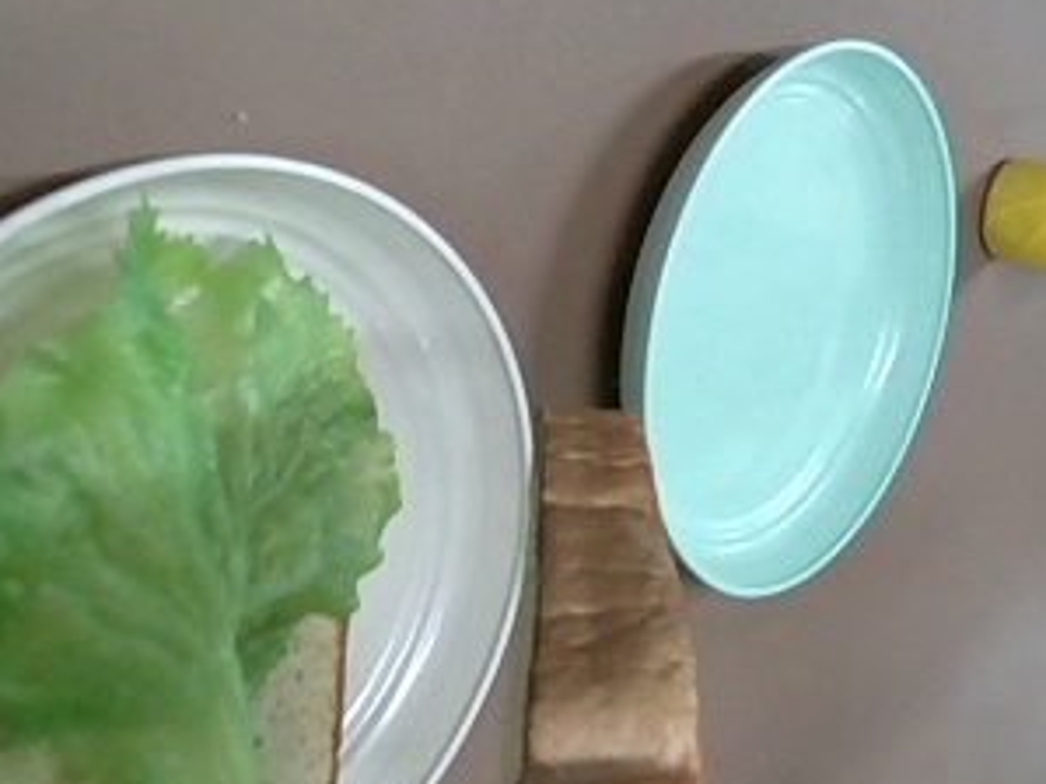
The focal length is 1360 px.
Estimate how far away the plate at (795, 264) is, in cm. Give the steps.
Actual size ≈ 20.0 cm
Opposite edges: (730, 589), (844, 44)
Size in pixels = sqrt((844 - 730)^2 + (589 - 44)^2) = 557 px
Distance = focal length * actual size / size in pixels = 1360 * 20.0 / 557 = 48.8 cm
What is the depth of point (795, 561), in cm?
53.9
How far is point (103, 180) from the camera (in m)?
0.275
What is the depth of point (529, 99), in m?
0.386
